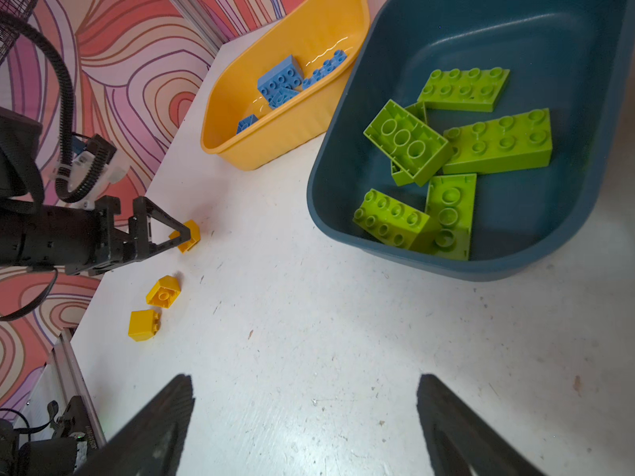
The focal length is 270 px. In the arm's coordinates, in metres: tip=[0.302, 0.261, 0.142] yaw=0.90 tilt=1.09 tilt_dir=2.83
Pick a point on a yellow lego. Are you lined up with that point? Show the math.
Yellow lego: pixel (145, 319)
Spot straight below the gripper: (399, 392)
Offset right in the picture ≈ -0.329 m
Offset up in the picture ≈ 0.087 m
Picture right, in the arm's axes = (cos(yaw), sin(yaw)) = (cos(0.90), sin(0.90)) = (0.622, 0.783)
Picture up, in the arm's axes = (-sin(yaw), cos(yaw)) = (-0.783, 0.622)
Move = offset right × picture right + offset up × picture up = -0.329 × (0.622, 0.783) + 0.087 × (-0.783, 0.622) = (-0.273, -0.203) m
Target = tip + move = (0.302, 0.261) + (-0.273, -0.203) = (0.029, 0.058) m
Distance to move = √((-0.273)² + (-0.203)²) = 0.340 m
Lined up (within 0.02 m)? 0.340 ≥ 0.02, so no
